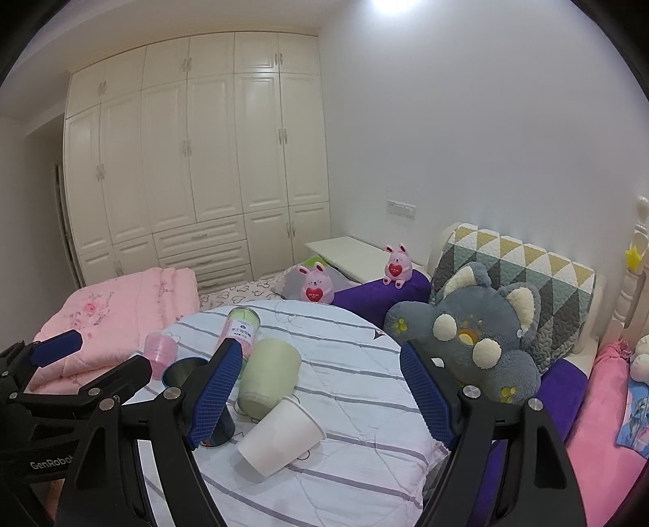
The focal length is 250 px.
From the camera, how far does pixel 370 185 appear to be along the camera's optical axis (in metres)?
1.629

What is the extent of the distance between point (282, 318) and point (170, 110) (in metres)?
1.975

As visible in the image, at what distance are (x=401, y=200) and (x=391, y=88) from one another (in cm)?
72.3

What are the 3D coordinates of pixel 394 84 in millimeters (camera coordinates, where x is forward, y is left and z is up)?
(1117, -441, 1159)

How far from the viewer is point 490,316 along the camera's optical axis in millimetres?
634

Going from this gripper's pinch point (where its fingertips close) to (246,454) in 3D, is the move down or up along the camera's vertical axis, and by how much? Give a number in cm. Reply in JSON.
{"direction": "down", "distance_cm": 14.7}

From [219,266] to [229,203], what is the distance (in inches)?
20.99

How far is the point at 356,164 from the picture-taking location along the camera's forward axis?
171.5 centimetres

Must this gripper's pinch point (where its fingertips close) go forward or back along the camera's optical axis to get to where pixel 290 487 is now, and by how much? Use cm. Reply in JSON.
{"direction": "forward", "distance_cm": 7.8}

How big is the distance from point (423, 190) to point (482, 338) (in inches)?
34.81

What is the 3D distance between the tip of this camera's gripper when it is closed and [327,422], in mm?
229

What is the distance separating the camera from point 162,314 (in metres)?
0.945

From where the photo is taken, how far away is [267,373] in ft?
1.023

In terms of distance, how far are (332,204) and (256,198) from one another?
26.95 inches

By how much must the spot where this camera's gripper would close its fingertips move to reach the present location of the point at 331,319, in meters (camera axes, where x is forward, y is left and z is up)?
(0.401, -0.023, -0.051)

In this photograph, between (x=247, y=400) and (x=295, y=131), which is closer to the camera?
(x=247, y=400)

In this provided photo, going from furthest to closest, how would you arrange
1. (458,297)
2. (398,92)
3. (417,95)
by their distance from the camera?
(398,92) → (417,95) → (458,297)

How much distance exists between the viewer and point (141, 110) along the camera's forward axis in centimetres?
125.6

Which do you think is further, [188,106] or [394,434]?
[188,106]

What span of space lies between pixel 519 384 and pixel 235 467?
26.45 inches

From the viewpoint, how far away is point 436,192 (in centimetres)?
113.8

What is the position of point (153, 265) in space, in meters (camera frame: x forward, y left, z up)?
(1.752, 1.391, 0.105)

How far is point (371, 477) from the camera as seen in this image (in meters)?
0.212

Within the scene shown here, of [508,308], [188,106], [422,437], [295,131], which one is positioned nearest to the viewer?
[422,437]

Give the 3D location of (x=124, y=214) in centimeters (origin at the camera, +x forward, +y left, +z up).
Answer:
(151.4, 157.2, 51.3)

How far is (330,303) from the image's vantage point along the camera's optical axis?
2.809 feet
